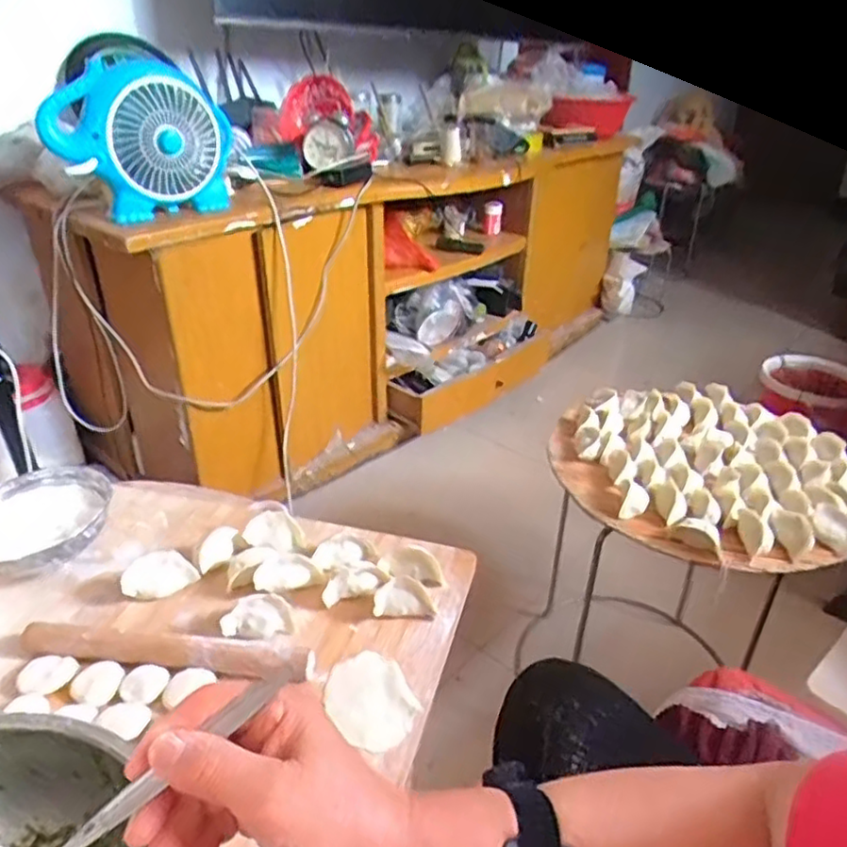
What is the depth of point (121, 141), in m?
1.066
